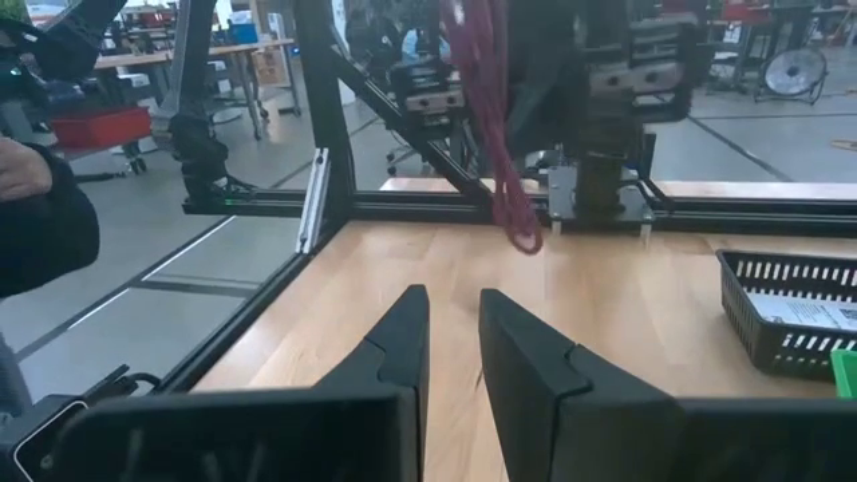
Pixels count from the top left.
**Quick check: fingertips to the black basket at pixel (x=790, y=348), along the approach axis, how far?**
approx. 15.9 cm

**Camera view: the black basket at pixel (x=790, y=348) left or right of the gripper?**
right

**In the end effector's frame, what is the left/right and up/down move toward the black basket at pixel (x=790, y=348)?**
right by 24.3 cm; down by 12.1 cm

